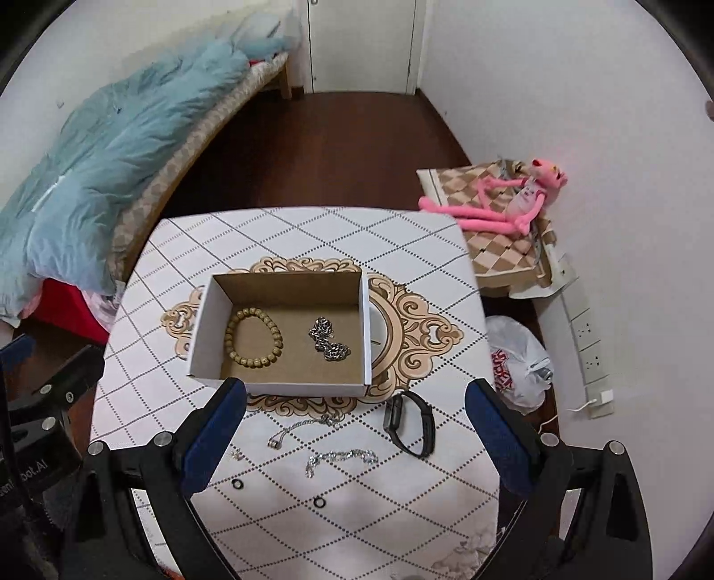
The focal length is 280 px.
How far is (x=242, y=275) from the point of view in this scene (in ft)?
0.939

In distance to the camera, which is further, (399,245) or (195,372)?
(399,245)

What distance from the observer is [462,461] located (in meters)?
0.253

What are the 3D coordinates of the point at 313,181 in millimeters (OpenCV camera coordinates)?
(-191, -548, 1144)

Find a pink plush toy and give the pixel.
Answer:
(504,201)

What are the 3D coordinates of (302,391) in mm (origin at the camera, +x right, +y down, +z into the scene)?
(-51, 85, 254)

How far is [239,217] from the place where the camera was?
1.381 feet

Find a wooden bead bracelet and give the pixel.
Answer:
(253,337)

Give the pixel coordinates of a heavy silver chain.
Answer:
(324, 338)

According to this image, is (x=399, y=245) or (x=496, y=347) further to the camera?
(x=496, y=347)

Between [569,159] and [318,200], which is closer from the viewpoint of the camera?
[569,159]

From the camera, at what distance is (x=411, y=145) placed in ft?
4.394

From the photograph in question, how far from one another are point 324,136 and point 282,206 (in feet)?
2.118

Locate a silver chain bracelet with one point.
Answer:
(341, 458)

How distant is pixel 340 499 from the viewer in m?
0.235

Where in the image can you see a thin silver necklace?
(300,424)

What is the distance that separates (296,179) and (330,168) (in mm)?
174

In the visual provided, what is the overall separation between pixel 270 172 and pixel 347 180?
0.382 metres

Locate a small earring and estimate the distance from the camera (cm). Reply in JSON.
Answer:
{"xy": [235, 455], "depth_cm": 25.2}

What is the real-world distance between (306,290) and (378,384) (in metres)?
0.134

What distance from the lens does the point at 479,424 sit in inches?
3.67

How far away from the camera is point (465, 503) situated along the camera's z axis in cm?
22.7

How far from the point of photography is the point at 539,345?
606 mm
